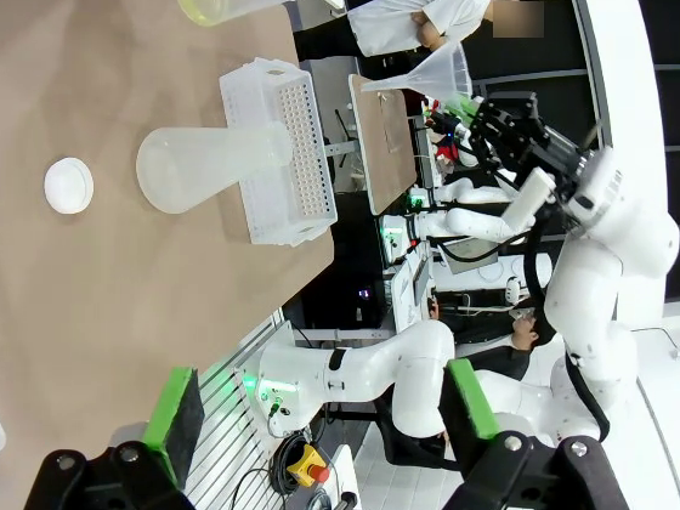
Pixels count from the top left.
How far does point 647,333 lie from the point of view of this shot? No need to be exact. 3727 millimetres
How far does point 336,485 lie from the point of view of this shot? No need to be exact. 1091 millimetres
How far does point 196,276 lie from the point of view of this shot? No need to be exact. 543 millimetres
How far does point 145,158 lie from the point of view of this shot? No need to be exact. 456 millimetres
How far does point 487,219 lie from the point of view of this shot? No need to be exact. 1816 millimetres
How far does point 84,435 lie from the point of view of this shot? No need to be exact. 347 millimetres
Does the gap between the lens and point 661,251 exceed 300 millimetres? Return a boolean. True
